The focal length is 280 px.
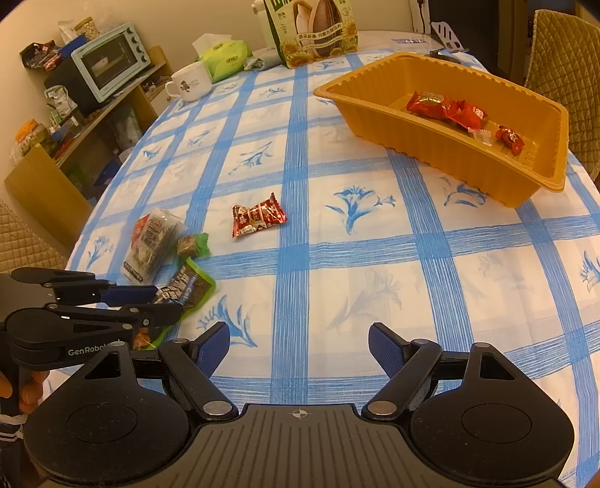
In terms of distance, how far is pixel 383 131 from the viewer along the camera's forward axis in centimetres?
26.8

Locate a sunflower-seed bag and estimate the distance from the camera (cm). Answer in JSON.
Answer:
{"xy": [315, 29], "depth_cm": 45.9}

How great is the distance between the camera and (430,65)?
0.30 m

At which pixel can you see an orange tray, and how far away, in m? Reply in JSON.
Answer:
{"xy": [450, 158], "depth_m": 0.226}

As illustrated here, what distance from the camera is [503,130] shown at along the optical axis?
9.71 inches

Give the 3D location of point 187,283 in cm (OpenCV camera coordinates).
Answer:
(-9.6, 2.0, 23.0)

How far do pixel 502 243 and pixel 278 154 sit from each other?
10.62 inches

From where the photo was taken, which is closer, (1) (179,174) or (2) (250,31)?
(1) (179,174)

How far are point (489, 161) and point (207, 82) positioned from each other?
2.030 ft

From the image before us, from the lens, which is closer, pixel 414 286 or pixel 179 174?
pixel 414 286

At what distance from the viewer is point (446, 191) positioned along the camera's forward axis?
241 mm

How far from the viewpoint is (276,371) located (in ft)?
0.62

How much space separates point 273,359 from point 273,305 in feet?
0.14

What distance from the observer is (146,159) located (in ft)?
1.47

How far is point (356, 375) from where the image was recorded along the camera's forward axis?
176mm

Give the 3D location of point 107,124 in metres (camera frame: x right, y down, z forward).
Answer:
(-0.965, -0.683, 1.054)

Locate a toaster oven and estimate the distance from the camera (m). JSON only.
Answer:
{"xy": [109, 60], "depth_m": 0.808}

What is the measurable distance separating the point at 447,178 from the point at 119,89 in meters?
1.35

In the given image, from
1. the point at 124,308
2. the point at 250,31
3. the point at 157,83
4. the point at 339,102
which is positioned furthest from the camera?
the point at 157,83

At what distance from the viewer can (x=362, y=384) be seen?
0.17 m
